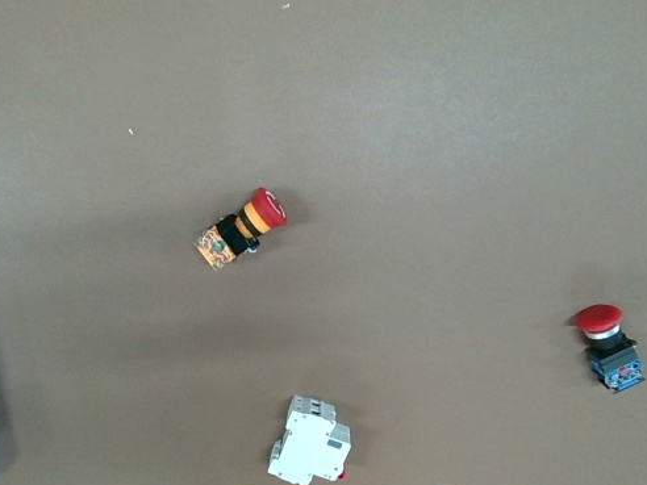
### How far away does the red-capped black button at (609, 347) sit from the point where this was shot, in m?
It's 0.459 m away.

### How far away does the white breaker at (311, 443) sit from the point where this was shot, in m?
It's 0.486 m away.

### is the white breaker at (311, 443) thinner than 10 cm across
Yep.

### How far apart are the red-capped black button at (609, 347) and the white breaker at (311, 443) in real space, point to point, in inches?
Just about 11.4 in.

